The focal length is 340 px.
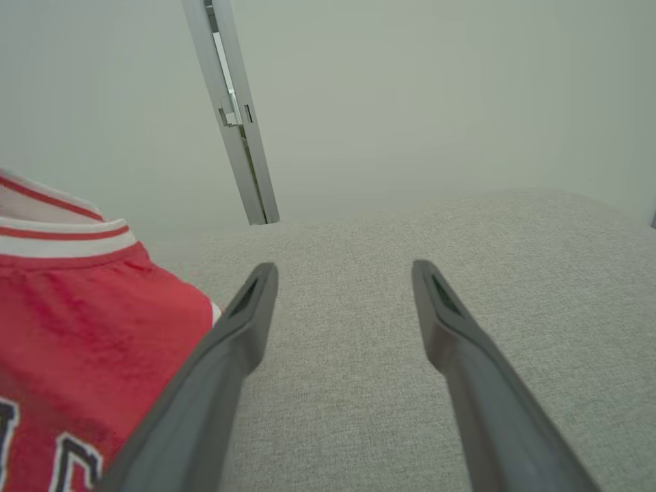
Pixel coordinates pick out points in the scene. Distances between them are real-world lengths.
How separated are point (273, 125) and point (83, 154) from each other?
42.1 centimetres

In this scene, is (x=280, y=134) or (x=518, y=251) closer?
(x=518, y=251)

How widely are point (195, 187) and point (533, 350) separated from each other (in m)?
0.72

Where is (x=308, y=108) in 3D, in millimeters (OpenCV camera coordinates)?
(-39, -278, 685)

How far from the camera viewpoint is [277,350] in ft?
0.86

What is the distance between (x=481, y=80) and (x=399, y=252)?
1.646 ft

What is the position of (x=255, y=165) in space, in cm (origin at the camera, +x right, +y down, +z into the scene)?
(-15.9, -17.8, 74.7)

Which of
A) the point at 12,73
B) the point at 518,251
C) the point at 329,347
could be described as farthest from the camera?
the point at 12,73

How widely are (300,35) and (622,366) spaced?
0.67m

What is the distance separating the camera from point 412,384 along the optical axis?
225mm

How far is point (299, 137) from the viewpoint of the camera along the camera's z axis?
71.3 centimetres

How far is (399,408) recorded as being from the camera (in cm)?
21.3

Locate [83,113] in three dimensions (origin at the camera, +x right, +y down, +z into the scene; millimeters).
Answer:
(-502, -272, 683)

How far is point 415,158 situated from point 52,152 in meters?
0.79

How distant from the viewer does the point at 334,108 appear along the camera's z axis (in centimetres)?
68.5

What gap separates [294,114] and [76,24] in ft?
1.41

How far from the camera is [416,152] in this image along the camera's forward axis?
0.73 meters

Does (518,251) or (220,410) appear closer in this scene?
(220,410)

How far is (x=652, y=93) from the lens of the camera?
26.04 inches

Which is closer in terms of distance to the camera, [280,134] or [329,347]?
[329,347]

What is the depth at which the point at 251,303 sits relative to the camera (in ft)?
0.28

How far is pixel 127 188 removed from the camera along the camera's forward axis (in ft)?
2.50

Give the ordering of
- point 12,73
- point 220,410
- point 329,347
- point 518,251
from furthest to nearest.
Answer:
point 12,73 → point 518,251 → point 329,347 → point 220,410
